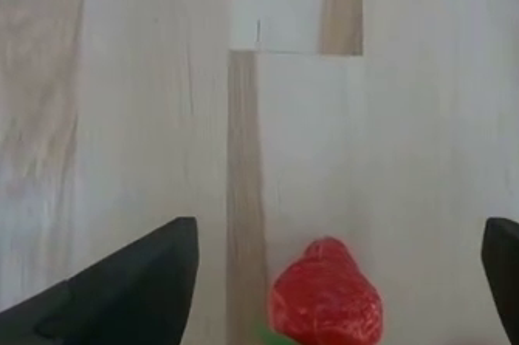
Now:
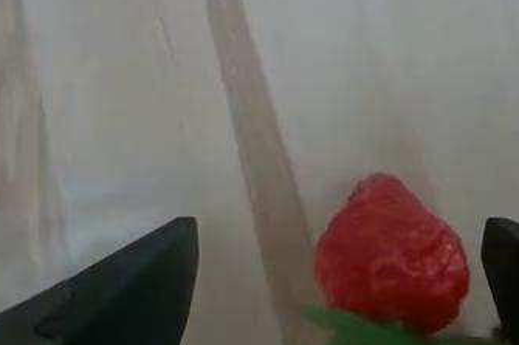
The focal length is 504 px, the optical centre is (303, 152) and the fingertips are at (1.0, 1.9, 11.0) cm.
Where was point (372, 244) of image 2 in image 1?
[317, 293]
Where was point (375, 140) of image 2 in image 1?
[334, 207]
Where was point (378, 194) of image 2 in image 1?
[328, 254]
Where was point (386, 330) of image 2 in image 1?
out of view
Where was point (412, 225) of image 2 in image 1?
[350, 284]
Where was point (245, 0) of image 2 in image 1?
[259, 79]
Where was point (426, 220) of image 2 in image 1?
[360, 282]
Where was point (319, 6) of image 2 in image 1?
[315, 97]
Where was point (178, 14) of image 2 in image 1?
[204, 76]
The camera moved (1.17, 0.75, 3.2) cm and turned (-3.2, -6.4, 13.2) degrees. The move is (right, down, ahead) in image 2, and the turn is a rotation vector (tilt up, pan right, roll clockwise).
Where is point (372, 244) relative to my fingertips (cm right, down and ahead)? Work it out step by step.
Same point in image 1: (317, 293)
Lens distortion: small
Without the rotation = (317, 293) rotated by (3.2, 6.4, -13.2) degrees = (401, 252)
Shift in x = 401 - 372 = 29 px
Pixels from centre = 401 - 303 = 98 px
Depth = (focal length * move right - pixels from centre * move ahead) / shift = (504 * 1.17 - 98 * 3.2) / 29 = (589.68 - 313.6) / 29 = 276.08 / 29 = 9.5 cm
Right of the camera = (x - centre x) * depth / focal length = (372 - 303) * 9.5 / 504 = 1.3 cm
Down from the camera = (y - centre y) * depth / focal length = (244 - 152) * 9.5 / 504 = 1.7 cm
From the fingertips = (right, down, depth) - fingertips = (1.3, 1.7, 9.5) - (1.0, 1.9, 11.0) = (0.3, -0.2, -1.5) cm
Is that point where the fingertips would close? yes
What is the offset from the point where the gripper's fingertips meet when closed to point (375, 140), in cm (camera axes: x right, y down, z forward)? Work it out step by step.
Same point in image 1: (334, 207)
Lens distortion: small
Without the rotation = (334, 207) rotated by (3.2, 6.4, -13.2) degrees = (399, 164)
Shift in x = 399 - 375 = 24 px
Pixels from centre = 399 - 303 = 96 px
Depth = (focal length * move right - pixels from centre * move ahead) / shift = (504 * 1.17 - 96 * 3.2) / 24 = (589.68 - 307.2) / 24 = 282.48 / 24 = 11.8 cm
Right of the camera = (x - centre x) * depth / focal length = (375 - 303) * 11.8 / 504 = 1.7 cm
Down from the camera = (y - centre y) * depth / focal length = (140 - 152) * 11.8 / 504 = -0.3 cm
From the fingertips = (right, down, depth) - fingertips = (1.7, -0.3, 11.8) - (1.0, 1.9, 11.0) = (0.7, -2.2, 0.8) cm
Is that point where the fingertips would close? no
